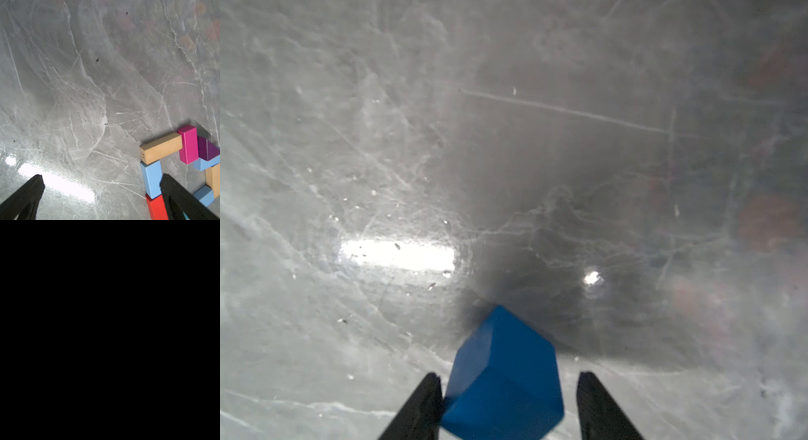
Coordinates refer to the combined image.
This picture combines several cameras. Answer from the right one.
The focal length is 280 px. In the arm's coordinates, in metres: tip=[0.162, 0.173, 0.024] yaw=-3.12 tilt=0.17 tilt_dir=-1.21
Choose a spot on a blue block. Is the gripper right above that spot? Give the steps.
Blue block: at (505, 387)
Going straight down, the gripper lands at: (508, 393)
Error right in the picture ≈ -0.002 m
Error up in the picture ≈ 0.012 m
Picture right, in the arm's axes = (cos(yaw), sin(yaw)) = (cos(-3.12), sin(-3.12)) = (-1.000, -0.022)
Picture up, in the arm's axes = (-sin(yaw), cos(yaw)) = (0.022, -1.000)
Move = error right × picture right + error up × picture up = -0.002 × (-1.000, -0.022) + 0.012 × (0.022, -1.000) = (0.002, -0.012) m
Goal = tip + move = (0.162, 0.173) + (0.002, -0.012) = (0.164, 0.161) m
Length of the move = √(0.002² + (-0.012)²) = 0.012 m
Lined up (within 0.02 m)? 0.012 < 0.02, so yes
